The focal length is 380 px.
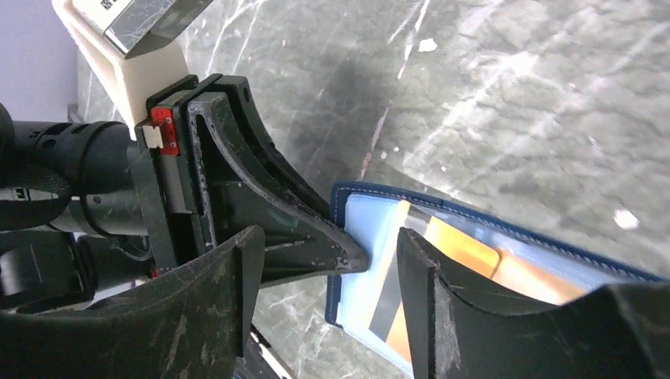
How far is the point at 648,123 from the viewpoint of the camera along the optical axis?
0.129 metres

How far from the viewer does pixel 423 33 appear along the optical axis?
7.11 inches

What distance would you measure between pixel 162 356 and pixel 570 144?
0.155 meters

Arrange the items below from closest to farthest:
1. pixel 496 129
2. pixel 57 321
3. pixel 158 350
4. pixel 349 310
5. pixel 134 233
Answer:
1. pixel 57 321
2. pixel 158 350
3. pixel 496 129
4. pixel 134 233
5. pixel 349 310

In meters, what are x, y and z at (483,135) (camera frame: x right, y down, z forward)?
(0.068, -0.024, 0.169)

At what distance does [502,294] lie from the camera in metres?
0.076

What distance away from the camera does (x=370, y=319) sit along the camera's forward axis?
0.218 metres

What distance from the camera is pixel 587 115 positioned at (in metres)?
0.141

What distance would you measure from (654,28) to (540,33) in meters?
0.036

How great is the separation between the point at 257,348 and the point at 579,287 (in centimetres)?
26.0

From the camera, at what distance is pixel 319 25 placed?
0.735 ft

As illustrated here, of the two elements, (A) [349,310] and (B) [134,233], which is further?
(A) [349,310]

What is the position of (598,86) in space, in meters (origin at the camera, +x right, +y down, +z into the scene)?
(0.099, -0.039, 0.137)

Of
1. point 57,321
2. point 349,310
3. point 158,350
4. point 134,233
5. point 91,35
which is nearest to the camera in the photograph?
point 57,321

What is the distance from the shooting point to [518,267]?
6.52 inches

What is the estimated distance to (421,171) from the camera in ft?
0.633

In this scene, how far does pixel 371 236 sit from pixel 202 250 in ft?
0.283

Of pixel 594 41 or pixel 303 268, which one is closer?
pixel 594 41

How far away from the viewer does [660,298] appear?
33 mm

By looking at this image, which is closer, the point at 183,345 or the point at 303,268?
the point at 183,345

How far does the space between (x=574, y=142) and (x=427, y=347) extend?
0.106 meters

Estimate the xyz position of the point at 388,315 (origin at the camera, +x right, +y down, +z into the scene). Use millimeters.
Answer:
(30, 71, 210)

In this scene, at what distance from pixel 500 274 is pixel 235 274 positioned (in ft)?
0.400
